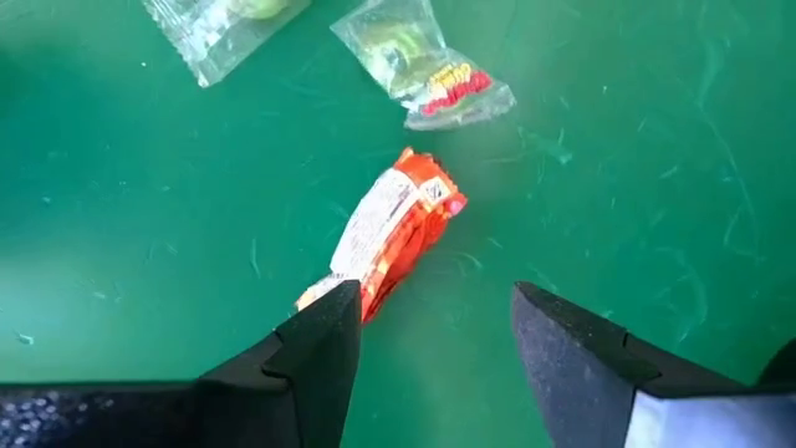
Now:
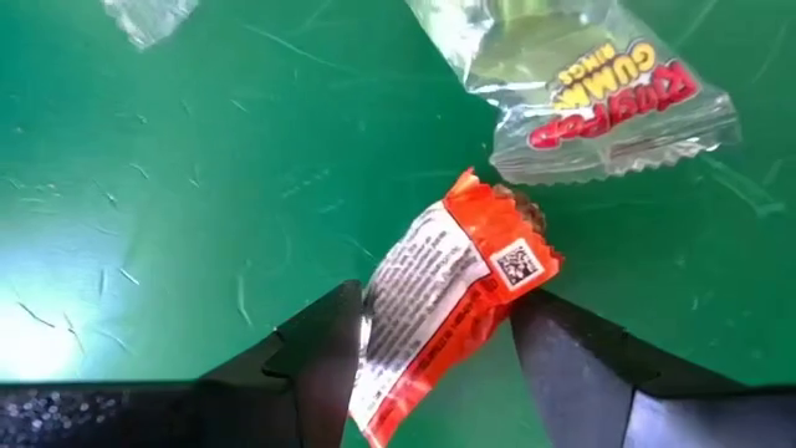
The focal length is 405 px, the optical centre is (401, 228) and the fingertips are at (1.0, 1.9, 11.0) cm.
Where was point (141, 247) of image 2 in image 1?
[183, 221]
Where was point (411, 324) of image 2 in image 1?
[374, 233]
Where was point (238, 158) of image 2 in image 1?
[256, 154]
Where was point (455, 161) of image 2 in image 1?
[389, 144]
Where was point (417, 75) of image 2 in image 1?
[363, 94]
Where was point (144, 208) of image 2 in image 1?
[189, 193]
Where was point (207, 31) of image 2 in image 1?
[241, 79]
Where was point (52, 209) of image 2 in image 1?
[123, 200]
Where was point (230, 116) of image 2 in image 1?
[253, 128]
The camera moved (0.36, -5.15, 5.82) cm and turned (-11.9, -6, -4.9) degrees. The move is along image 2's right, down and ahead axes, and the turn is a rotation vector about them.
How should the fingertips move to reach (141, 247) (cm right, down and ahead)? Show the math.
Same point in image 1: (183, 221)
Lens distortion: small
Without the rotation = (183, 221) rotated by (11.9, 6, 4.9) degrees = (234, 121)
Shift in y = 121 − 247 = -126 px
Pixels from centre = 121 − 228 = -107 px
Depth = (focal length × move down − pixels from centre × move ahead) / shift = (405 × (-5.15) − (-107) × 5.82) / (-126) = (-2085.75 − (-622.74)) / (-126) = -1463.01 / (-126) = 11.6 cm
Right of the camera = (x − centre x) × depth / focal length = (141 − 401) × 11.6 / 405 = -7.4 cm
Down from the camera = (y − centre y) × depth / focal length = (247 − 228) × 11.6 / 405 = 0.5 cm
Offset = (right, down, depth) − fingertips = (-7.4, 0.5, 11.6) − (1.0, 1.9, 11.0) = (-8.4, -1.4, 0.6) cm
If I closed now, would that point be between the fingertips? no
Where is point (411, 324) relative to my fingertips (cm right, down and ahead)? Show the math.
Same point in image 1: (374, 233)
Lens distortion: small
Without the rotation = (374, 233) rotated by (11.9, 6, 4.9) degrees = (420, 147)
Shift in y = 147 − 324 = -177 px
Pixels from centre = 147 − 228 = -81 px
Depth = (focal length × move down − pixels from centre × move ahead) / shift = (405 × (-5.15) − (-81) × 5.82) / (-177) = (-2085.75 − (-471.42)) / (-177) = -1614.33 / (-177) = 9.1 cm
Right of the camera = (x − centre x) × depth / focal length = (411 − 401) × 9.1 / 405 = 0.2 cm
Down from the camera = (y − centre y) × depth / focal length = (324 − 228) × 9.1 / 405 = 2.2 cm
Offset = (right, down, depth) − fingertips = (0.2, 2.2, 9.1) − (1.0, 1.9, 11.0) = (-0.8, 0.3, -1.9) cm
If I closed now, would that point be between the fingertips? yes
